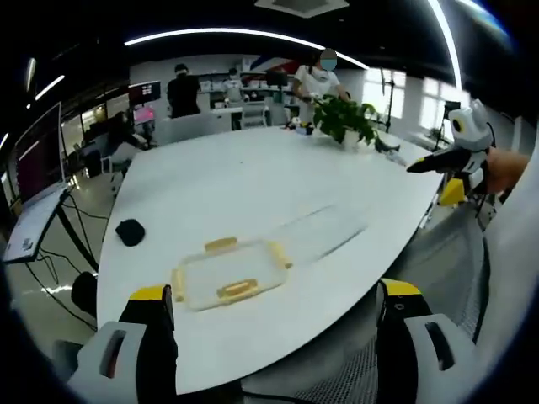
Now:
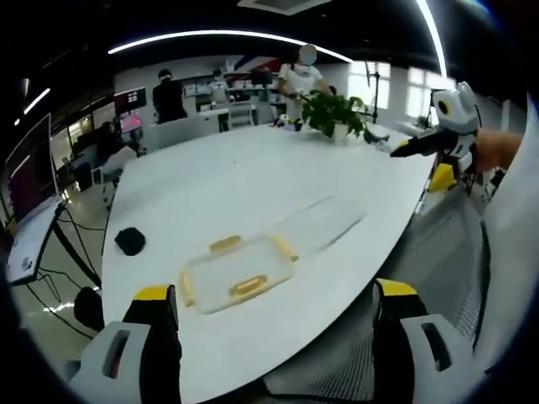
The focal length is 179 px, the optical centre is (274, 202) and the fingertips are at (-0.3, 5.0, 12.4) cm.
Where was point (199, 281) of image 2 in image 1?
[191, 279]
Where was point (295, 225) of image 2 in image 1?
[293, 232]
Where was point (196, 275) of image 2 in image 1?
[189, 273]
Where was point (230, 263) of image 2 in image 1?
[223, 264]
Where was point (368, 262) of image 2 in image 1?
[366, 274]
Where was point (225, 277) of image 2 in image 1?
[217, 277]
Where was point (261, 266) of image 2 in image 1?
[254, 270]
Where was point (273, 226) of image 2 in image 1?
[272, 231]
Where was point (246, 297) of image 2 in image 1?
[234, 299]
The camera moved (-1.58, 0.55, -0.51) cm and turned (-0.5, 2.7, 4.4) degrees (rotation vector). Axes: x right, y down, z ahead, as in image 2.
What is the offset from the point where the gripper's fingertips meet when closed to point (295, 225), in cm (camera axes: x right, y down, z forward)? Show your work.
Same point in image 1: (293, 232)
Lens distortion: small
Without the rotation = (293, 232) rotated by (0.5, -2.7, -4.4) degrees = (287, 229)
Parallax in x = 287 - 295 = -8 px, too small to triangulate
Estimated depth ≈ 37.3 cm
Right of the camera = (x - centre x) * depth / focal length = (295 - 274) * 37.3 / 179 = 4.4 cm
Down from the camera = (y - centre y) * depth / focal length = (225 - 202) * 37.3 / 179 = 4.8 cm
From the fingertips = (right, down, depth) - fingertips = (4.4, 4.8, 37.3) - (-0.3, 5.0, 12.4) = (4.7, -0.2, 24.9) cm
Between the fingers? no
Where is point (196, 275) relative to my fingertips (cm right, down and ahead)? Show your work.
Same point in image 1: (189, 273)
Lens distortion: too large to triangulate
Estimated depth ≈ 26.9 cm
Right of the camera ≈ -13.3 cm
Down from the camera ≈ 12.6 cm
From the fingertips = (right, down, depth) - fingertips = (-13.3, 12.6, 26.9) - (-0.3, 5.0, 12.4) = (-13.0, 7.6, 14.5) cm
Between the fingers? no
